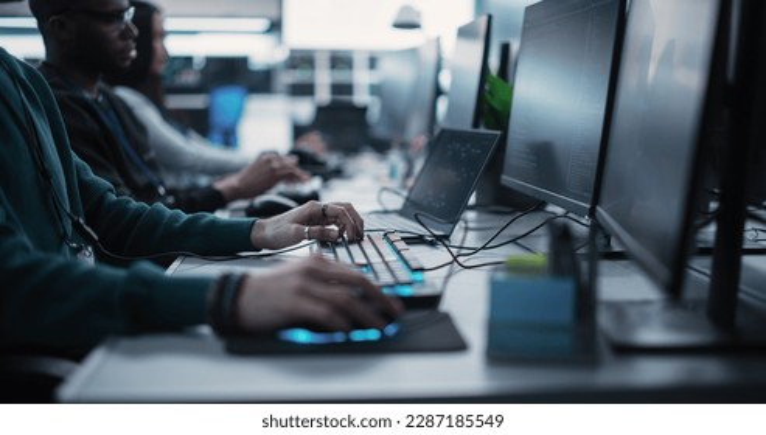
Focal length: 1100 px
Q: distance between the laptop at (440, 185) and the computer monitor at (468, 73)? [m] 0.49
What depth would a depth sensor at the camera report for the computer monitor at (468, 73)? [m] 2.59
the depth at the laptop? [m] 2.18
